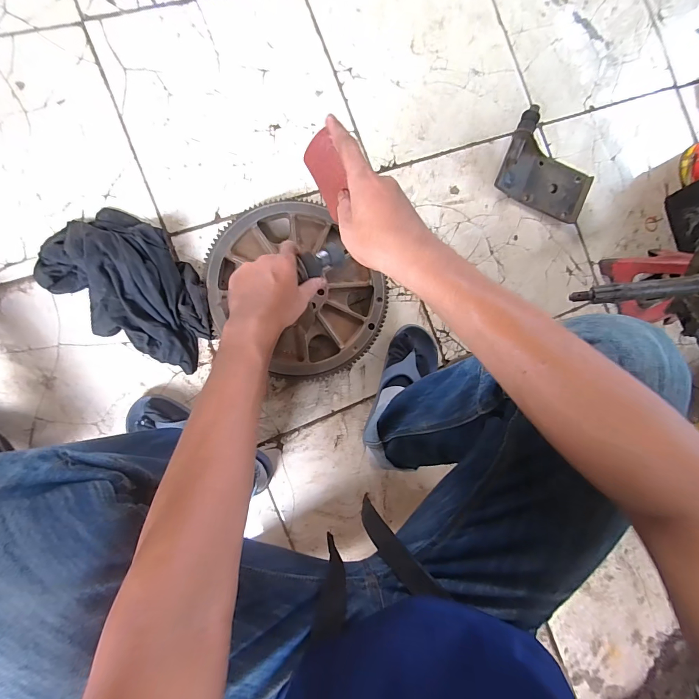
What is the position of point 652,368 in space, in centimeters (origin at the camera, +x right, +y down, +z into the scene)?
(21.9, 1.4, 25.0)

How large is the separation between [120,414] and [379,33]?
2.850 ft

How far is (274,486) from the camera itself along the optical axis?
24.98 inches

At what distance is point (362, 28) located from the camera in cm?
70.2

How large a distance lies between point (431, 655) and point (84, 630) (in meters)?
0.22

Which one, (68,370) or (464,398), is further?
(68,370)

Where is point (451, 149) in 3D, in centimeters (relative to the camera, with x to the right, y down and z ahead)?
(20.9, -40.9, 72.3)

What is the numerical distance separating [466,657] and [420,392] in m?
0.30

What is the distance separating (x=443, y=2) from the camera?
0.73m

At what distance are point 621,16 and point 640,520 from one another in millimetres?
1146

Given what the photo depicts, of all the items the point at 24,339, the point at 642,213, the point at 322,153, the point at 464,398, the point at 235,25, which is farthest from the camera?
the point at 642,213

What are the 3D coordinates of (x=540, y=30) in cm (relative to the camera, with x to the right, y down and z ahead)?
(41.5, -69.0, 76.7)

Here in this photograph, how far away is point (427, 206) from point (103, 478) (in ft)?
2.26

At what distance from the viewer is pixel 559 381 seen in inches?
8.65

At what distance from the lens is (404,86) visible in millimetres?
710

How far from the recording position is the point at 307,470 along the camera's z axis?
0.65 metres

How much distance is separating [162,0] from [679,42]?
3.719ft

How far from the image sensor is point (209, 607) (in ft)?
0.67

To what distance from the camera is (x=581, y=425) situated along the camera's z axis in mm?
212

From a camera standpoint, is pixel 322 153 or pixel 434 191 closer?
pixel 322 153

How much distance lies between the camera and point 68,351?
598 millimetres

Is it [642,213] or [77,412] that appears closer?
[77,412]

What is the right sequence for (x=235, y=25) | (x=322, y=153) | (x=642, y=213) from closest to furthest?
(x=322, y=153)
(x=235, y=25)
(x=642, y=213)
